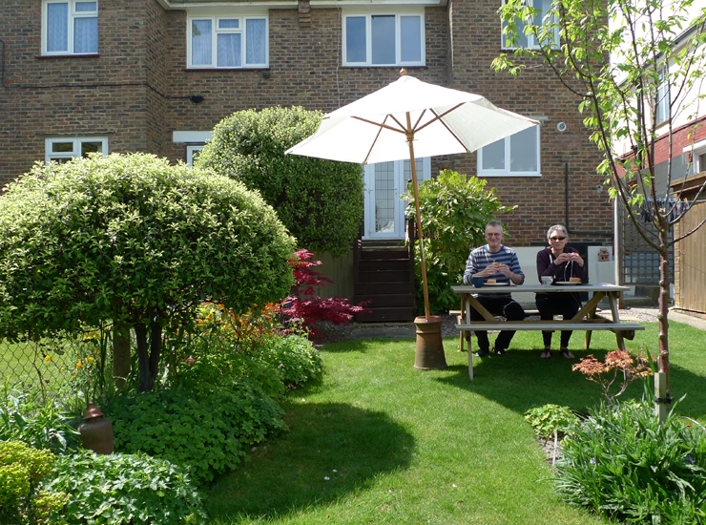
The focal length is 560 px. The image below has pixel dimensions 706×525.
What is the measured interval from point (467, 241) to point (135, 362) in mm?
6431

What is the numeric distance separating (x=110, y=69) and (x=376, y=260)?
6922 mm

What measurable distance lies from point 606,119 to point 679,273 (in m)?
6.87

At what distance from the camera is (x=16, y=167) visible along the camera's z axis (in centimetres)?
1191

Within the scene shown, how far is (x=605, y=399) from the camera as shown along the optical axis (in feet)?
14.6

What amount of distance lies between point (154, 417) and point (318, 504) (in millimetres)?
1130

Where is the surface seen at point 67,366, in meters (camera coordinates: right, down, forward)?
(-2.05, 0.74, 3.99)

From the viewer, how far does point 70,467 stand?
2.53m

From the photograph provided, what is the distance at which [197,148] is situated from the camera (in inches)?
490

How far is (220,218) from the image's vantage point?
367cm

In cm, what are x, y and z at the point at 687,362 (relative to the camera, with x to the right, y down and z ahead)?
(338, 101, 564)

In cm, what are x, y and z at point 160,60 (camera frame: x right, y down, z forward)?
(-424, -445, 1228)

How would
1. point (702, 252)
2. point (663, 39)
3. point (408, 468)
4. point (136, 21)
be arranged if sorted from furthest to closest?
point (136, 21) > point (702, 252) > point (408, 468) > point (663, 39)

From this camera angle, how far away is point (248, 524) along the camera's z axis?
266 centimetres

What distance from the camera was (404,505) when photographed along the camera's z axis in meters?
2.84

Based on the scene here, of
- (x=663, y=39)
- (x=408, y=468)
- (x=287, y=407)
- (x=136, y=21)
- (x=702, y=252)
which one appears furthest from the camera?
(x=136, y=21)

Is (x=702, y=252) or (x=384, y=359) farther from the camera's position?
(x=702, y=252)

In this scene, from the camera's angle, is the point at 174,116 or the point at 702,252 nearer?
the point at 702,252

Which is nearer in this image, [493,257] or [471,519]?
[471,519]

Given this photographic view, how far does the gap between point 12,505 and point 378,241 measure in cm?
1065

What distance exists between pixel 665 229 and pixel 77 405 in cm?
335

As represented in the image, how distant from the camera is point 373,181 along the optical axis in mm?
12719

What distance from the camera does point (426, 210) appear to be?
31.6 ft
